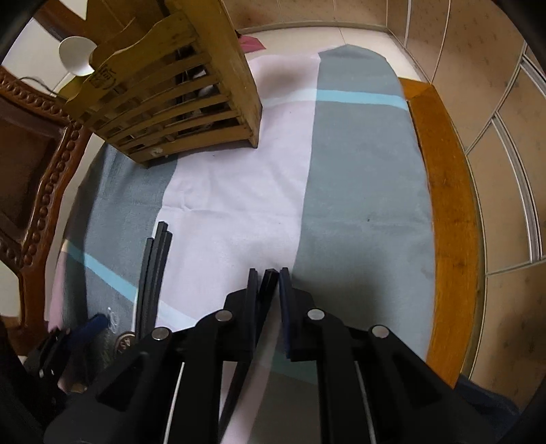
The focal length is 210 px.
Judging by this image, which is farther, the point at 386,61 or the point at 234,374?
the point at 386,61

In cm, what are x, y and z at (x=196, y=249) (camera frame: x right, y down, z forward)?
(-5.7, 2.2, 15.4)

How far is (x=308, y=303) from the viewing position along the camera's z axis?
0.304ft

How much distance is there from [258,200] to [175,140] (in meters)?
0.091

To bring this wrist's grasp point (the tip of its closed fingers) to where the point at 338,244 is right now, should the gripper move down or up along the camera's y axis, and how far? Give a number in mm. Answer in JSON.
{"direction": "up", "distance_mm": 22}

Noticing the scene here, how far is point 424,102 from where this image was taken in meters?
0.149

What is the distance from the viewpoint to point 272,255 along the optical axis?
0.453ft

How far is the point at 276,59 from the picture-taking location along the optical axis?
203 millimetres

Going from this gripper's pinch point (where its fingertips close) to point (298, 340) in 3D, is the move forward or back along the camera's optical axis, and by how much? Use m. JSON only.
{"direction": "back", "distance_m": 0.059}

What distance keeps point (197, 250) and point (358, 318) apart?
12.4cm

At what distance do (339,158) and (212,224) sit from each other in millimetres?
109

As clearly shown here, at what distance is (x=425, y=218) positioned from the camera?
0.117 metres

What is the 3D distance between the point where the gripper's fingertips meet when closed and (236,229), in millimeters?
46

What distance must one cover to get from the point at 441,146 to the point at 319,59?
0.521 ft

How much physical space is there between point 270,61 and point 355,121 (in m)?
0.144

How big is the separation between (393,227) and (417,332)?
0.073 m

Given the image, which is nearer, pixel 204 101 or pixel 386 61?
pixel 204 101

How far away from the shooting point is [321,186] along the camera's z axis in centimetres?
14.4

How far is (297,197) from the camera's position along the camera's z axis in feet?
0.482

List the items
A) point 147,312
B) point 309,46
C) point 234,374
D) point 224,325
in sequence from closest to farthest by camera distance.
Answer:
point 224,325 → point 234,374 → point 147,312 → point 309,46

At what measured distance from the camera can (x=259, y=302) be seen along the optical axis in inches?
5.08

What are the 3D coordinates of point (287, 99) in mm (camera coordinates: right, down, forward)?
(16, -116, 174)

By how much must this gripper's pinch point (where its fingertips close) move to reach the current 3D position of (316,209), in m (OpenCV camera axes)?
(0.030, -0.045, 0.011)

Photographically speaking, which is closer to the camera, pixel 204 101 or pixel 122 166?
pixel 204 101

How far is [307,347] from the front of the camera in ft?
0.218

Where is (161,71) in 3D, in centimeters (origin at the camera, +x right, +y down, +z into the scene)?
(-6.3, -8.7, 8.6)

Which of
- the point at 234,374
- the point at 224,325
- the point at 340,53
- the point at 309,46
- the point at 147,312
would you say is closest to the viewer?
the point at 224,325
